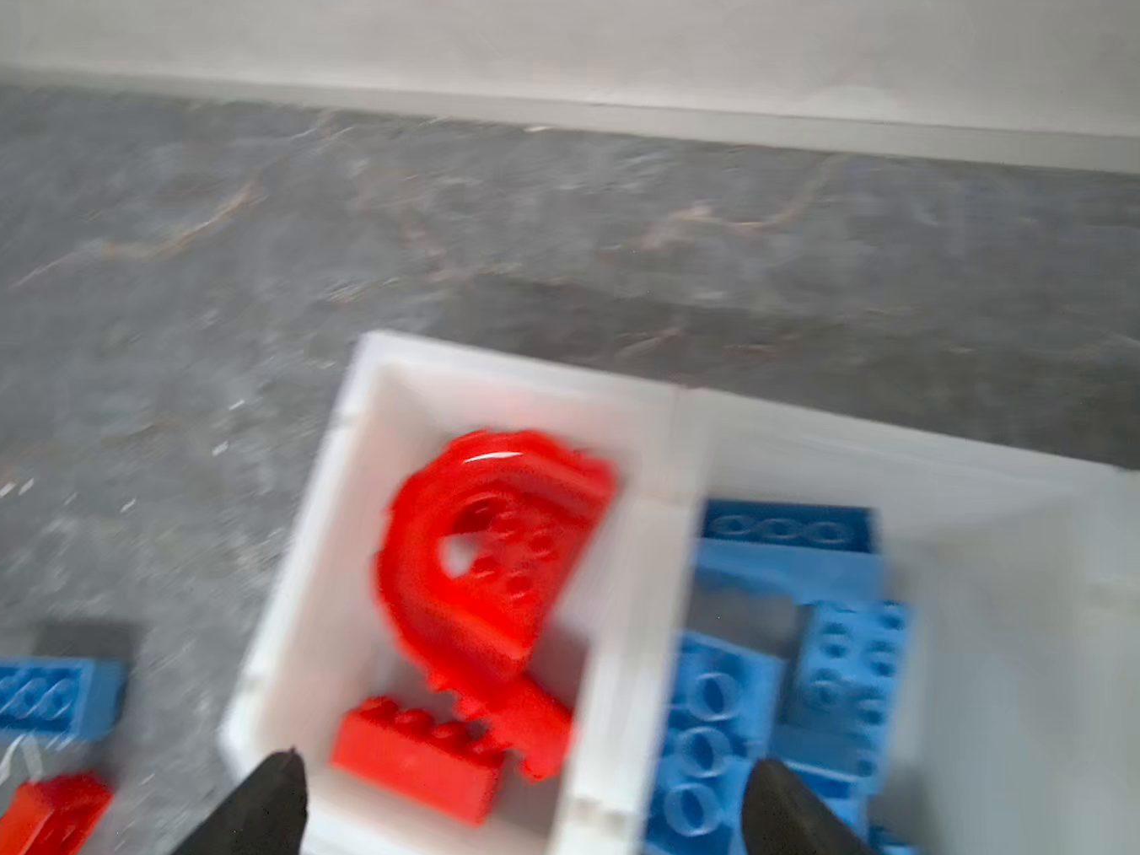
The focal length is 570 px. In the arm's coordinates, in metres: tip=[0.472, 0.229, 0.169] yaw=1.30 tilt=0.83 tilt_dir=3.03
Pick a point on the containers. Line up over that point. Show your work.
Containers: pixel (626, 653)
Going straight down, the gripper lands at: (566, 737)
Error right in the image ≈ 0.018 m
Error up in the image ≈ 0.022 m
Image right, in the arm's axes = (cos(yaw), sin(yaw)) = (cos(1.30), sin(1.30)) = (0.267, 0.964)
Image up, in the arm's axes = (-sin(yaw), cos(yaw)) = (-0.964, 0.267)
Move = error right * image right + error up * image up = 0.018 * (0.267, 0.964) + 0.022 * (-0.964, 0.267) = (-0.016, 0.023) m
Goal = tip + move = (0.472, 0.229) + (-0.016, 0.023) = (0.456, 0.252) m
Distance to move = sqrt((-0.016)^2 + 0.023^2) = 0.028 m
Lined up already (within 0.02 m)? 0.028 >= 0.02, so no
